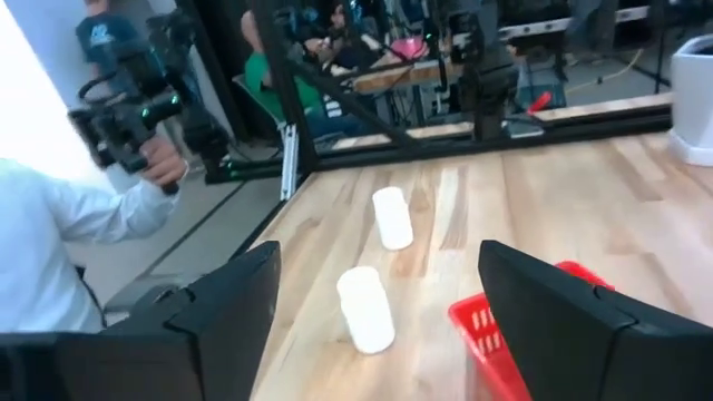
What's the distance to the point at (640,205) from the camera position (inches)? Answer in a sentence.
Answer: The range from the camera to the point at (640,205) is 16.4 inches.
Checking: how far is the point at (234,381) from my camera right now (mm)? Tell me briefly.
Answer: The point at (234,381) sits 74 millimeters from the camera.
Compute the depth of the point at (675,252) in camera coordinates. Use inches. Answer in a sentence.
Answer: The camera is separated from the point at (675,252) by 13.5 inches.
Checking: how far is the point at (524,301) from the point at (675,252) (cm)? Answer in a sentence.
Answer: A straight line from the point at (524,301) to the point at (675,252) would be 37.4 centimeters long.
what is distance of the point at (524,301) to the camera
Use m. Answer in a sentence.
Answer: The distance from the camera to the point at (524,301) is 0.085 meters.
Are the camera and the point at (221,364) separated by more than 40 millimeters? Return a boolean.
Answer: true
